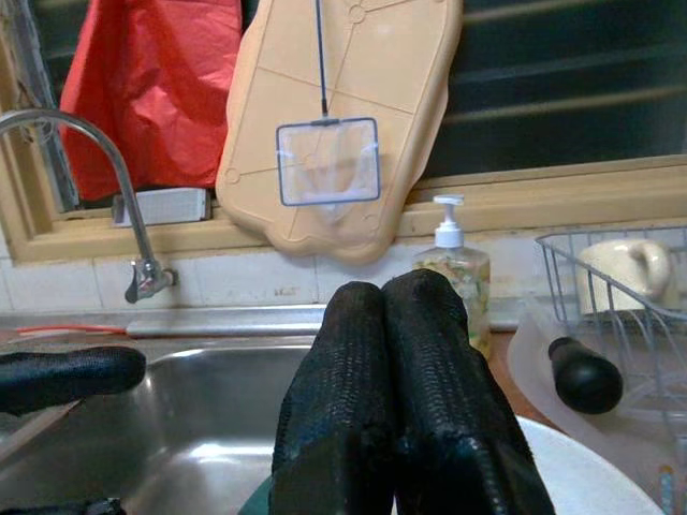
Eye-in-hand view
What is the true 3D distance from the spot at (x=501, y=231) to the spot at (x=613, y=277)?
My estimate is 15.6 centimeters.

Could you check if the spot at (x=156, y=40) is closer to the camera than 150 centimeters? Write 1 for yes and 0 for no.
1

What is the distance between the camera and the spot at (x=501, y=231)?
About 54.9 centimeters.

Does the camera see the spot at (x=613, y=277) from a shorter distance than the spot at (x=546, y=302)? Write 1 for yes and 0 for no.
1

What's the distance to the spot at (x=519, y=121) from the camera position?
Its depth is about 58.2 centimeters.

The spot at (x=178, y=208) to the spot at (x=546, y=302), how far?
The distance is about 54.6 centimeters.

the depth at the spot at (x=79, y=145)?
Roughly 61.6 centimeters from the viewpoint.

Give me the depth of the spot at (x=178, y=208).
That's 67.8 centimeters.

